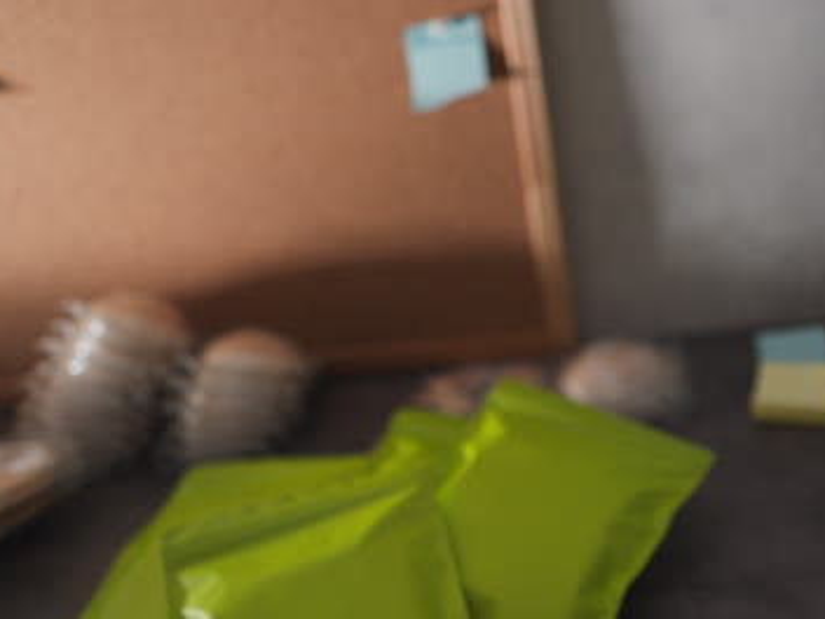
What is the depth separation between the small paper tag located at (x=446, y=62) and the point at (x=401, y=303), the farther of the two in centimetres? 15.9
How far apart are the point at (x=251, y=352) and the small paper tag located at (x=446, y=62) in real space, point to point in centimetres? 31.9
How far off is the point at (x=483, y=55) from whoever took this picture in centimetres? 99.9
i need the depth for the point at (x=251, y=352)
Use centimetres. 105.9
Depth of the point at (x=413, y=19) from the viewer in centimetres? 100.1
